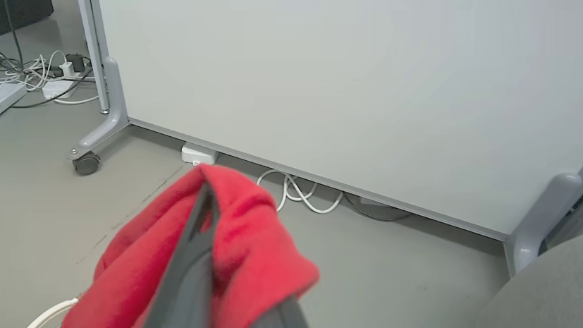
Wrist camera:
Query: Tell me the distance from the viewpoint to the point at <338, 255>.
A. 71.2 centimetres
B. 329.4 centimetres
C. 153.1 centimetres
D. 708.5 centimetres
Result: A
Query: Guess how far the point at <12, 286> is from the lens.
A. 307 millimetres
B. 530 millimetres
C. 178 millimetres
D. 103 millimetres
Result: B
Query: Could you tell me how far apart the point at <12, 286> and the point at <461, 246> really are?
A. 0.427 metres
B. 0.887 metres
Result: B
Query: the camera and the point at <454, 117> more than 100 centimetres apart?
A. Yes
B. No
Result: B
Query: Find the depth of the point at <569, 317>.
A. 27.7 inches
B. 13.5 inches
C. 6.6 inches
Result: B
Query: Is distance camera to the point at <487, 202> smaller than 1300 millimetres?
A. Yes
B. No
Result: A
